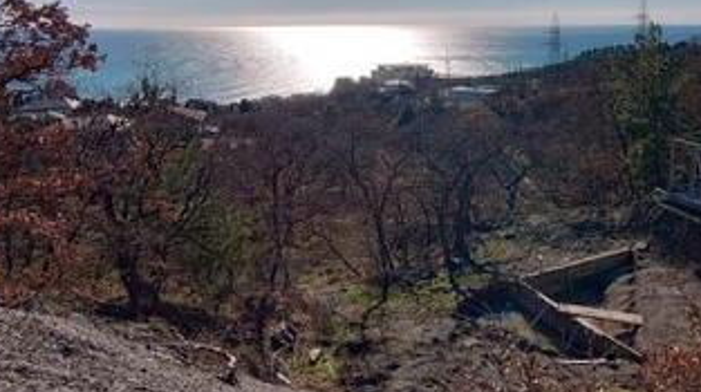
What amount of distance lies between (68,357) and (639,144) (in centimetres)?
1756

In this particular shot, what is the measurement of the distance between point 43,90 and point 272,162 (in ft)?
33.0

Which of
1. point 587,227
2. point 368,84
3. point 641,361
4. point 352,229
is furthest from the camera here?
point 368,84

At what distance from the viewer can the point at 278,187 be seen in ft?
74.2

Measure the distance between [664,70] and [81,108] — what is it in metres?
16.4

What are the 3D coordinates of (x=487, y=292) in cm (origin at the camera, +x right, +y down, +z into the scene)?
(351, 244, 1866)

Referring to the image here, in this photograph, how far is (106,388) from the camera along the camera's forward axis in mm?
7301

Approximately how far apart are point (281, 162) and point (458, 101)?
28392 millimetres

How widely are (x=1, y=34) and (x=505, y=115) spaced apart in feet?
111

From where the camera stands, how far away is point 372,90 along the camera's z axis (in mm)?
62056

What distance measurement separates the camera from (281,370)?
14.1m

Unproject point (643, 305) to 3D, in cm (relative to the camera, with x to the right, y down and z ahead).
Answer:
(651, 246, 1579)

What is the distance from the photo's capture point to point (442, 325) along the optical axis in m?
16.7

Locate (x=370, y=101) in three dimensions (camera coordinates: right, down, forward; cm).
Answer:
(159, -687, 5358)

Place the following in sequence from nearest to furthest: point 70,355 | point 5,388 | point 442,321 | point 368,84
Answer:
1. point 5,388
2. point 70,355
3. point 442,321
4. point 368,84

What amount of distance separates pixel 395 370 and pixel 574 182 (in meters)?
14.0

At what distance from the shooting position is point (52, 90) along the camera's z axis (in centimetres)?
1278

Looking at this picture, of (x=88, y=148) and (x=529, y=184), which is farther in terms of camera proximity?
(x=529, y=184)

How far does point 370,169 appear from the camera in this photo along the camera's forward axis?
86.0ft

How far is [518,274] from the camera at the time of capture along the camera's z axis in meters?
18.8

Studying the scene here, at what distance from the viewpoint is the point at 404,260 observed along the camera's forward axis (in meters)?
23.3

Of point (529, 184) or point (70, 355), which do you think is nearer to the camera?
point (70, 355)
